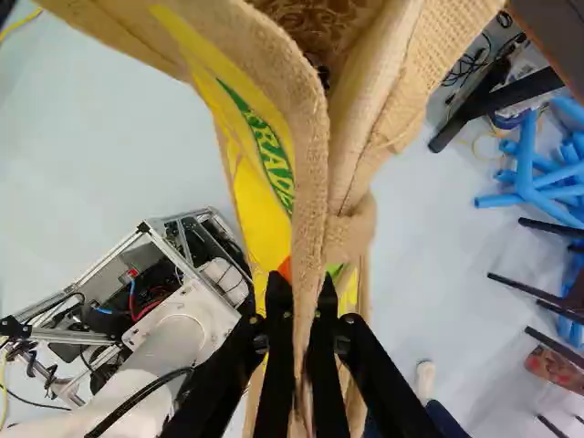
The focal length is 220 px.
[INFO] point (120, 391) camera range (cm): 33.0
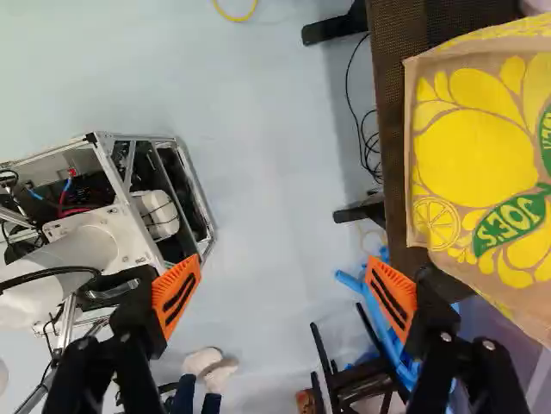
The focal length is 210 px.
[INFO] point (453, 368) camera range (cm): 9.0
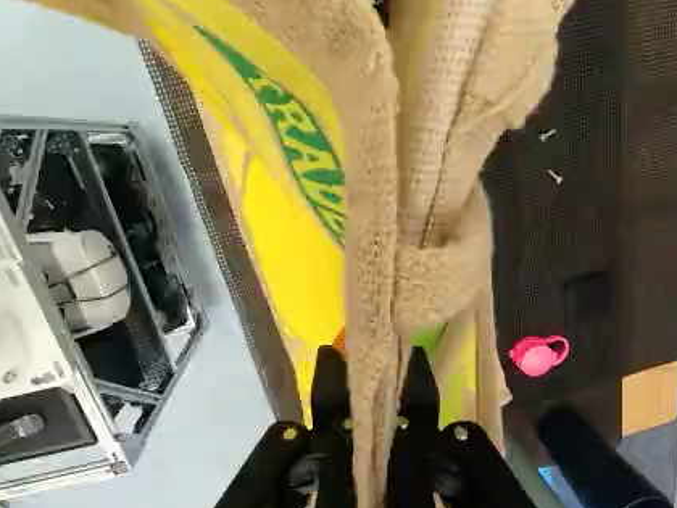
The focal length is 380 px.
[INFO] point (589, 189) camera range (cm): 47.1
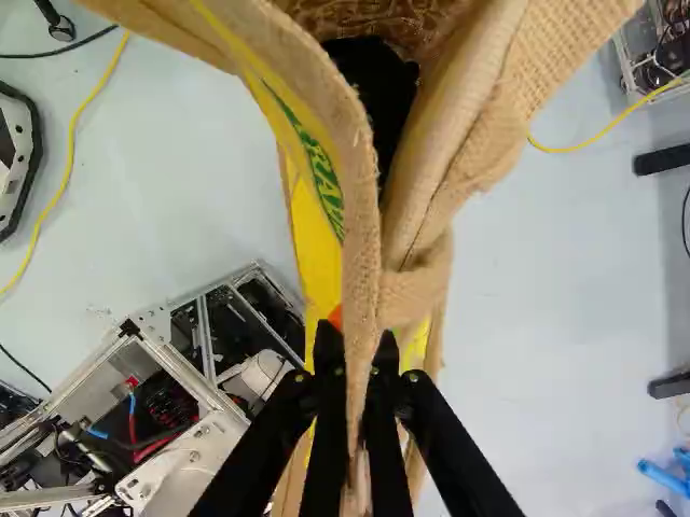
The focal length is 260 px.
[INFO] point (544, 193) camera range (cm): 85.1
